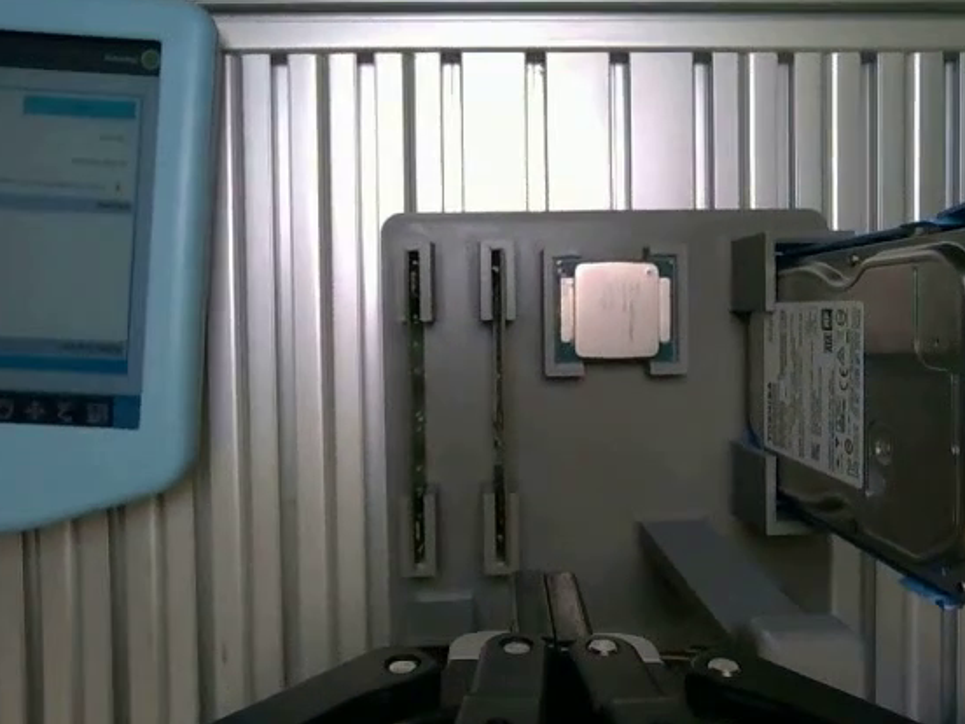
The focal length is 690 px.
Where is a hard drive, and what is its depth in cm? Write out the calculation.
Pixel: (897, 417)
Endpoints: (888, 236), (904, 573)
Size in the image = sqrt((904 - 888)^2 + (573 - 236)^2) = 337 px
True size ≈ 10.4 cm
Depth = focal length * true size / size in the image = 690 * 10.4 / 337 = 21.3 cm
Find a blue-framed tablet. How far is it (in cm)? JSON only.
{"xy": [74, 97], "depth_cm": 28.8}
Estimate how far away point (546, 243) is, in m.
0.317
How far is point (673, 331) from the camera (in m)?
0.309
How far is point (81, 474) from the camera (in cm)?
28.2
